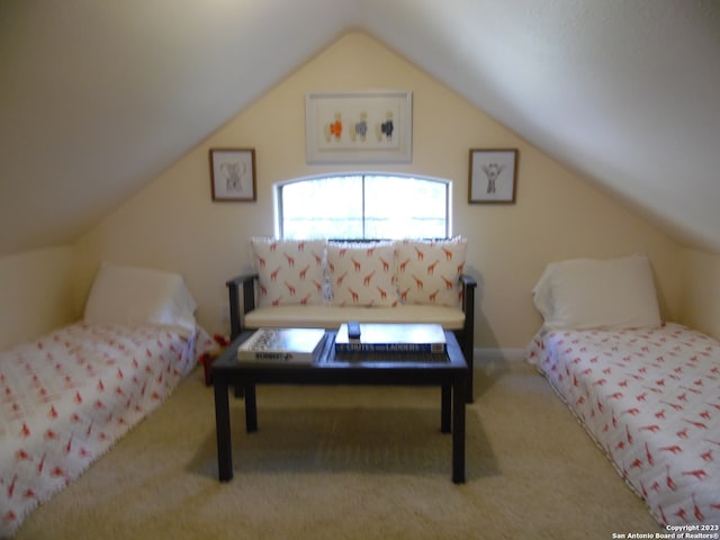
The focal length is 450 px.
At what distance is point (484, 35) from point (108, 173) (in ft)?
6.91

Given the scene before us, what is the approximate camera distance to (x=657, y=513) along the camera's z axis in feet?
4.94

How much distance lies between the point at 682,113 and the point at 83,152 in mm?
2493

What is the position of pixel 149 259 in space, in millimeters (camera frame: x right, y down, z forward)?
(-1501, -76, 3176)

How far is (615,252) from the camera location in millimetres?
2969

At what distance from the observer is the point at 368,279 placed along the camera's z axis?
2701 mm

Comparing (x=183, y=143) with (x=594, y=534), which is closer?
(x=594, y=534)

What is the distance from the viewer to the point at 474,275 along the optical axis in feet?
10.1

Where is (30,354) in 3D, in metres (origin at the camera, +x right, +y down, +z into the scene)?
(-1.71, 0.44, 2.32)

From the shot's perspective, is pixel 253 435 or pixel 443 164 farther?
pixel 443 164

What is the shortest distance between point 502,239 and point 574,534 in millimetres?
1911

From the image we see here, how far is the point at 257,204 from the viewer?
311 centimetres

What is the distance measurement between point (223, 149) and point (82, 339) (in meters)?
1.47

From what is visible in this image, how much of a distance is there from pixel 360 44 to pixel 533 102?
1306 millimetres

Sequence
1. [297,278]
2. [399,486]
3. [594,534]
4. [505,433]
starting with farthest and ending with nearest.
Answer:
[297,278] → [505,433] → [399,486] → [594,534]

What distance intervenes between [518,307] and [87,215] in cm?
292

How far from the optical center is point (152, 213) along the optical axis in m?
3.12

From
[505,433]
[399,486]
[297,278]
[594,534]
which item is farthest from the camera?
[297,278]

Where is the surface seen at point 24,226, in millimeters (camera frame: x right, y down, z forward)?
(-1814, -234, 2410)

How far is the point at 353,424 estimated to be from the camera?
2230 mm

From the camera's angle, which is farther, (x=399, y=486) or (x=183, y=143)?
(x=183, y=143)

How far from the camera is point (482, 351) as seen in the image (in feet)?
10.3

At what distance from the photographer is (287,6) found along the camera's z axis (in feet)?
7.07
